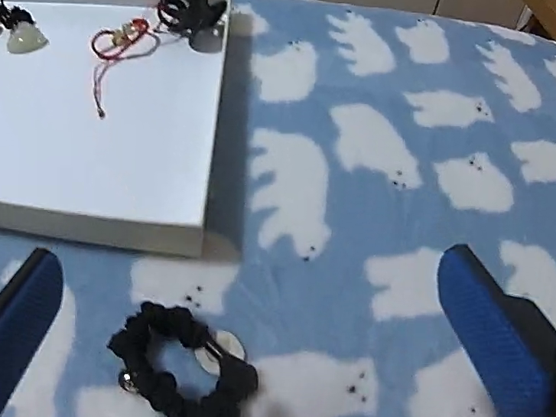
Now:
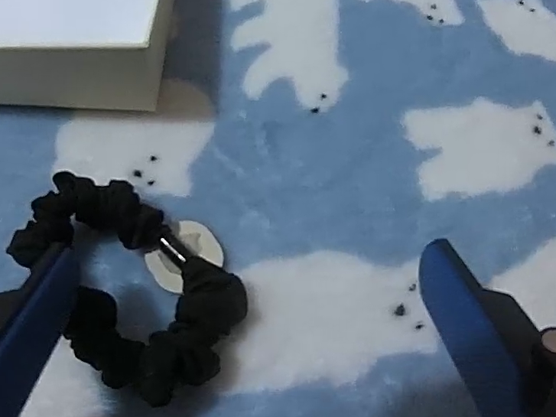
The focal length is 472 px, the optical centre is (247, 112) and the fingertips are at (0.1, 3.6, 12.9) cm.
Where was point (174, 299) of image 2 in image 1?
[215, 378]
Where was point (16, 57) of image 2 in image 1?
[109, 222]
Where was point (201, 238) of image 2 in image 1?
[230, 342]
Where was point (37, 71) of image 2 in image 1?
[122, 230]
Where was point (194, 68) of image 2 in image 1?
[225, 224]
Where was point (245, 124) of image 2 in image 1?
[259, 267]
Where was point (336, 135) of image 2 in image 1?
[319, 276]
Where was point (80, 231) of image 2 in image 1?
[154, 336]
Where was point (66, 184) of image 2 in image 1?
[147, 308]
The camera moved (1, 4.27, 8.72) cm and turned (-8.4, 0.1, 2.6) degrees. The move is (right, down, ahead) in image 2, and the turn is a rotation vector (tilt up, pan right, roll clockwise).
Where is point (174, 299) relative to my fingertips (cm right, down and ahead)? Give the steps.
In image 1: (215, 378)
Lens distortion: noticeable, but triangulation still works here
Without the rotation = (215, 378) rotated by (8.4, -0.1, -2.6) degrees = (226, 294)
Shift in x = 226 - 174 = 52 px
Pixels from centre = 226 - 247 = -21 px
Depth = (focal length · move right - pixels from centre · move ahead) / shift = (472 · 1 - (-21) · 8.72) / 52 = (472 - (-183.12)) / 52 = 655.12 / 52 = 12.6 cm
Right of the camera ≈ -2.1 cm
Down from the camera ≈ 5.3 cm
From the fingertips = (right, down, depth) - fingertips = (-2.1, 5.3, 12.6) - (0.1, 3.6, 12.9) = (-2.2, 1.7, -0.3) cm
Would the fingertips close on that exact spot? maybe
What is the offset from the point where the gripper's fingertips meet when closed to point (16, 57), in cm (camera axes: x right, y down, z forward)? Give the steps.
In image 1: (109, 222)
Lens distortion: too large to triangulate
Depth ≈ 14.3 cm
Right of the camera ≈ -7.7 cm
Down from the camera ≈ -1.8 cm
From the fingertips = (right, down, depth) - fingertips = (-7.7, -1.8, 14.3) - (0.1, 3.6, 12.9) = (-7.8, -5.4, 1.4) cm
Would the fingertips close on that exact spot? no
